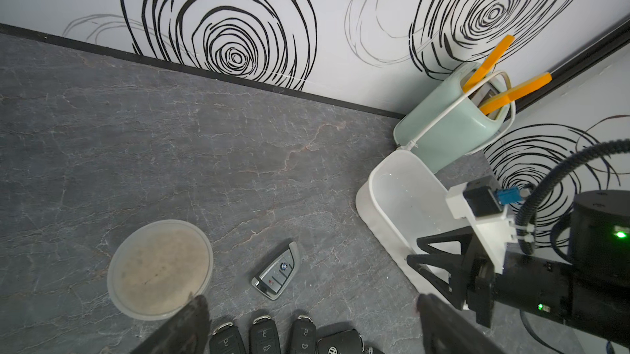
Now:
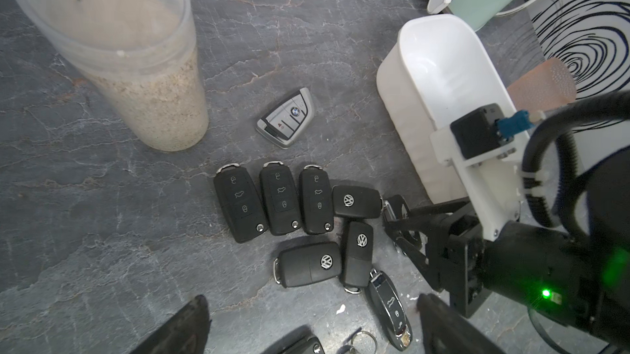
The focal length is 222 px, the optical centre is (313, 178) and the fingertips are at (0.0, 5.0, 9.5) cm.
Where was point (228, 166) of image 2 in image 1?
[223, 327]
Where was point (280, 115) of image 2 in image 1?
[271, 271]
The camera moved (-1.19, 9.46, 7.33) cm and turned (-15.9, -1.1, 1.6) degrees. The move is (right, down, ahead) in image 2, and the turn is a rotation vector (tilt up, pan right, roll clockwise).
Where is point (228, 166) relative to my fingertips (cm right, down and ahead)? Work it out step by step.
In image 1: (223, 327)
Lens distortion: small, but non-square pixels can throw off triangulation
Depth ≈ 21.1 cm
Right of the camera = (x - centre x) × depth / focal length = (228 - 313) × 21.1 / 222 = -8.1 cm
Down from the camera = (y - centre y) × depth / focal length = (166 - 178) × 21.1 / 222 = -1.1 cm
Offset = (right, down, depth) - fingertips = (-8.1, -1.1, 21.1) - (0.0, 5.0, 9.5) = (-8.1, -6.1, 11.6) cm
Is that point where the fingertips would close? no
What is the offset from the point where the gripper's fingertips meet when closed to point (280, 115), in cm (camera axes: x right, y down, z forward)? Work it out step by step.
In image 1: (271, 271)
Lens distortion: small, but non-square pixels can throw off triangulation
Depth ≈ 23.7 cm
Right of the camera ≈ -3.5 cm
Down from the camera ≈ -6.3 cm
Offset = (right, down, depth) - fingertips = (-3.5, -6.3, 23.7) - (0.0, 5.0, 9.5) = (-3.5, -11.3, 14.2) cm
Is that point where the fingertips would close? no
